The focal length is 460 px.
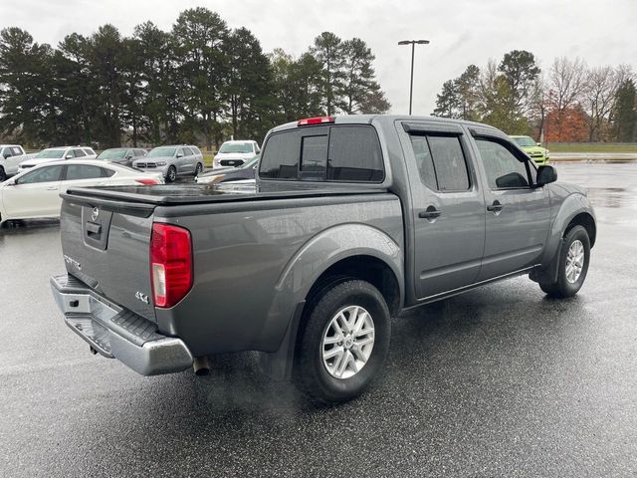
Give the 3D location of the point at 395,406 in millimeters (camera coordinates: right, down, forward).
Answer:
(513, 1115, 3059)

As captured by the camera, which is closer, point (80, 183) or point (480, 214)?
point (480, 214)

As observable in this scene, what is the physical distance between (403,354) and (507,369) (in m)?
0.81

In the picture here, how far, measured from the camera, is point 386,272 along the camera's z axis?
3346 mm

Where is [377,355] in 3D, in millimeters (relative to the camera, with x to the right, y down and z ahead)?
(422, 826, 3279)

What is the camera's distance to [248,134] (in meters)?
60.2

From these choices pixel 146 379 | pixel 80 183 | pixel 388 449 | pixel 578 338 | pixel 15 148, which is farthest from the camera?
pixel 15 148

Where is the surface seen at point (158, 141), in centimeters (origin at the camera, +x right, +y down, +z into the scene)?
(-2048, -1244, 5900)

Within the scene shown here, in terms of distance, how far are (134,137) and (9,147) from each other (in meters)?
37.8

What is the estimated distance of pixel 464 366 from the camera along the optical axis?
3631 millimetres

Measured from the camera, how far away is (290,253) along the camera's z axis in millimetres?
2693

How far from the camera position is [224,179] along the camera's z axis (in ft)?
40.8

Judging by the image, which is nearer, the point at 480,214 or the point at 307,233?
the point at 307,233

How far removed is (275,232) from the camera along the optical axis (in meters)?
2.62

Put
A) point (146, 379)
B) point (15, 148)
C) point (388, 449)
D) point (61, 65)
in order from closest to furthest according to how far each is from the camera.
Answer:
point (388, 449), point (146, 379), point (15, 148), point (61, 65)

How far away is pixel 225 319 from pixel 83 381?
1.68 m

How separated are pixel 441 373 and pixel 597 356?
1.39 m

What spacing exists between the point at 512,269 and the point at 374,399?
7.05ft

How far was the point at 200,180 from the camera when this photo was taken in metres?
12.8

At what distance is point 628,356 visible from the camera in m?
3.78

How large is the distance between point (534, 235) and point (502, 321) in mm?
917

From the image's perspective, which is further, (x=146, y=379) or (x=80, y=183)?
(x=80, y=183)

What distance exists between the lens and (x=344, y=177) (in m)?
3.74
